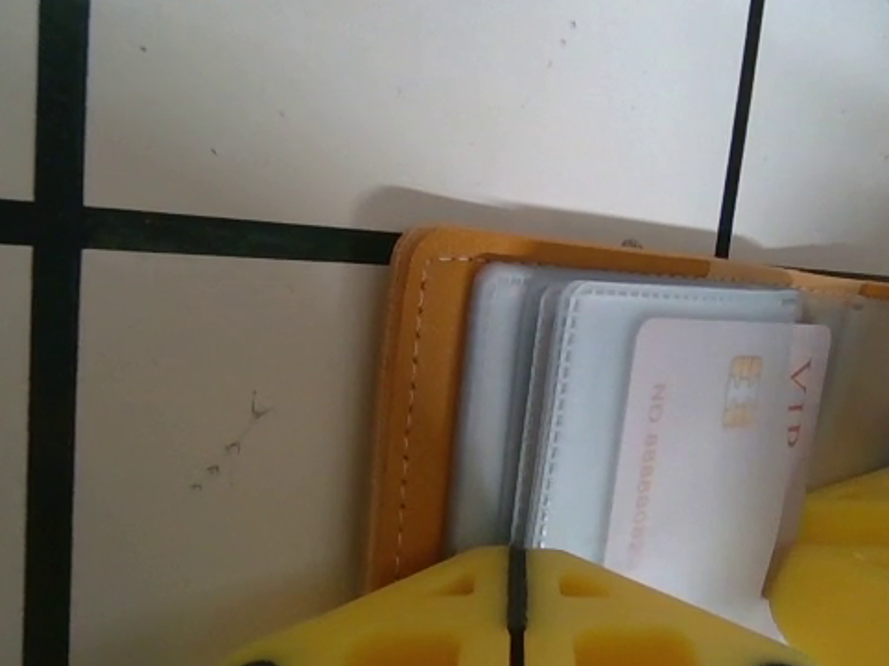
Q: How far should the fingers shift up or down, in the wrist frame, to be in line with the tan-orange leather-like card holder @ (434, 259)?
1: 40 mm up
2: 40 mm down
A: 1
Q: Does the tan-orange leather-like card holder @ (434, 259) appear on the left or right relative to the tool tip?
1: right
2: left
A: 2
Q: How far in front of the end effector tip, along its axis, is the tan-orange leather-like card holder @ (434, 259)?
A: 11 mm.
